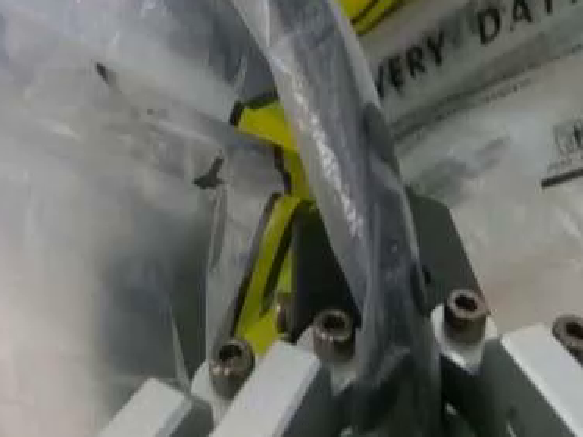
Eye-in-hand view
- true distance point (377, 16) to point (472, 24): 5.3cm.
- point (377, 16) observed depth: 28.5cm.
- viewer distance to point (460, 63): 28.4cm.
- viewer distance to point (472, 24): 27.1cm.
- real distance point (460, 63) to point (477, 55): 1.0cm.
